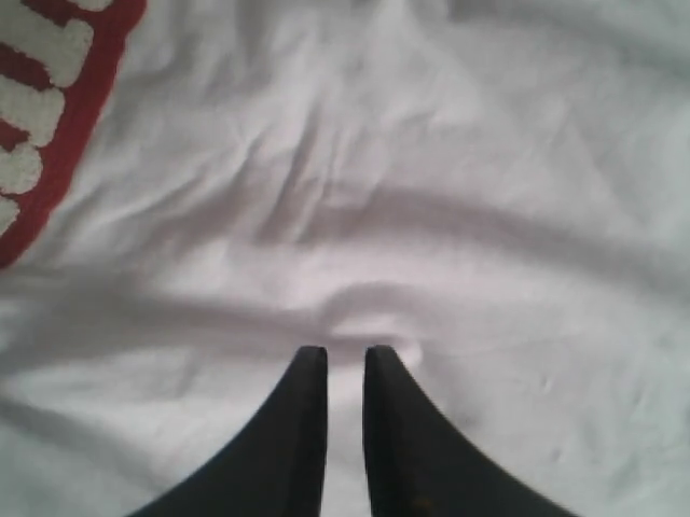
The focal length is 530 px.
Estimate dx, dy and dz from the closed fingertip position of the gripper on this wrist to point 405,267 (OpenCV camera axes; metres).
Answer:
(0.024, -0.021, 0.079)

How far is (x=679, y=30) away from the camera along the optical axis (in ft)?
0.61

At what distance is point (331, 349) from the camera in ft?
0.67

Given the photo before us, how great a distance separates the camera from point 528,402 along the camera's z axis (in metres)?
0.20

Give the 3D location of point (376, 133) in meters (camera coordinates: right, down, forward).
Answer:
(0.012, -0.039, 0.195)

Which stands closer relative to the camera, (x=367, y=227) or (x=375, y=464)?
(x=375, y=464)

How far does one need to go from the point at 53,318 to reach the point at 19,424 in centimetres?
4.8

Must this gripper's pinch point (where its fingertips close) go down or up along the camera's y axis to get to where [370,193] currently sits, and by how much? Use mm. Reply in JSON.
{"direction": "up", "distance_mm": 49}

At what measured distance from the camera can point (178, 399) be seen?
211mm

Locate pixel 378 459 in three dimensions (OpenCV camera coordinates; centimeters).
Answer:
(0.6, 3.8, 9.3)

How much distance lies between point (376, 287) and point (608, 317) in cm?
8.5

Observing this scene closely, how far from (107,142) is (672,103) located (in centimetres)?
20.4

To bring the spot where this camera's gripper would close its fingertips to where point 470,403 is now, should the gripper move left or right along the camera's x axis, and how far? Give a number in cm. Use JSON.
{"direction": "right", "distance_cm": 4.9}

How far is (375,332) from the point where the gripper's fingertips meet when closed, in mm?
83

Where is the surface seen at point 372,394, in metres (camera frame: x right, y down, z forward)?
(0.005, 0.028, 0.096)

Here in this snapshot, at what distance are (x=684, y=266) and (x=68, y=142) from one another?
228 millimetres

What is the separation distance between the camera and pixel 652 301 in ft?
0.63

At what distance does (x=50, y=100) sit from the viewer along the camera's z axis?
0.19m

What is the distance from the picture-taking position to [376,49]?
0.632 ft

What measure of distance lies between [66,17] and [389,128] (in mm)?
120

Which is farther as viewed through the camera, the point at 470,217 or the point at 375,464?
the point at 470,217

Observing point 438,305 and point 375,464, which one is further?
point 438,305

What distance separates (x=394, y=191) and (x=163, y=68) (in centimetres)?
9.7

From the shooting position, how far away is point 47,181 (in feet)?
0.66

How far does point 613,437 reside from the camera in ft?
0.65
